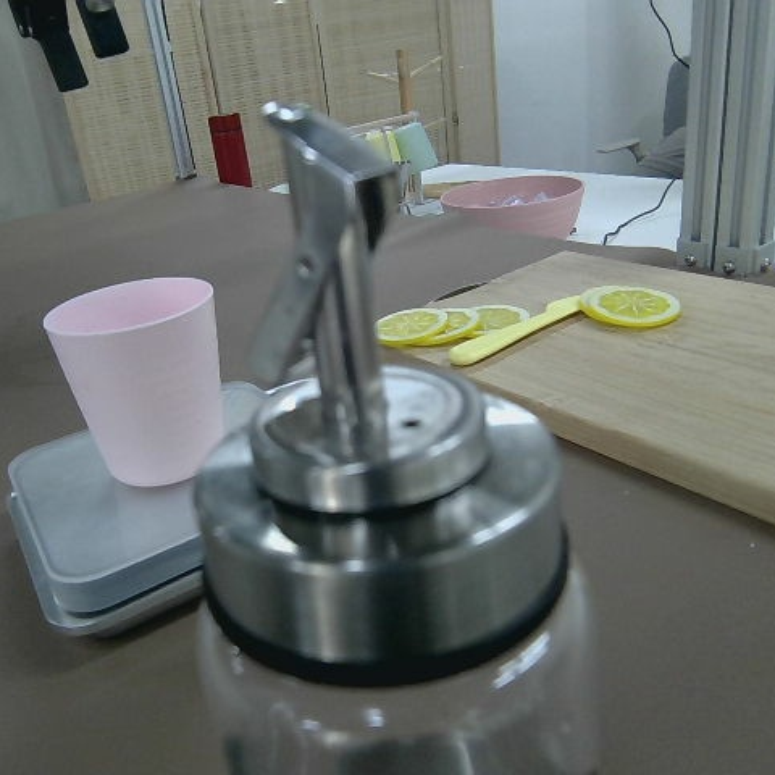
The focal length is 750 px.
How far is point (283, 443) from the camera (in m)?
0.171
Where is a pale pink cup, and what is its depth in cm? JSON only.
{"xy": [133, 343], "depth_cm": 30.8}
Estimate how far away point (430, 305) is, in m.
0.594
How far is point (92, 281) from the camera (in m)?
0.893
